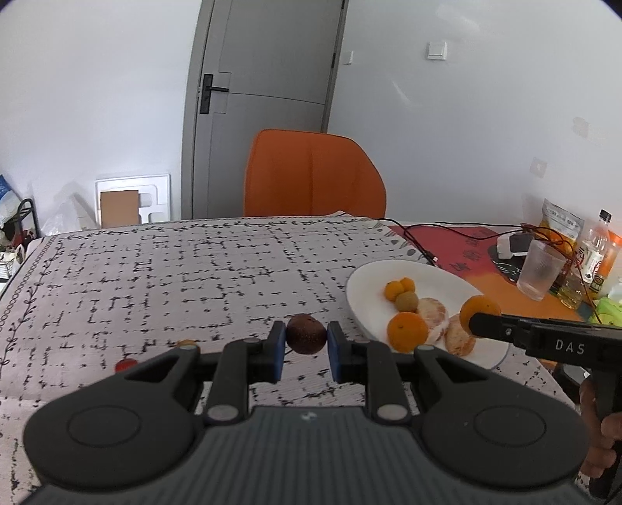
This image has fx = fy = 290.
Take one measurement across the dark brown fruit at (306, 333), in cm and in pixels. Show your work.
Physical size ≈ 2.1 cm
Edge pixels: (306, 314), (306, 354)
Size in pixels = 354 - 314 = 40 px
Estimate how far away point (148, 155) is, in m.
1.365
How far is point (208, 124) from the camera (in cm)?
142.3
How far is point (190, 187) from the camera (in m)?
1.554
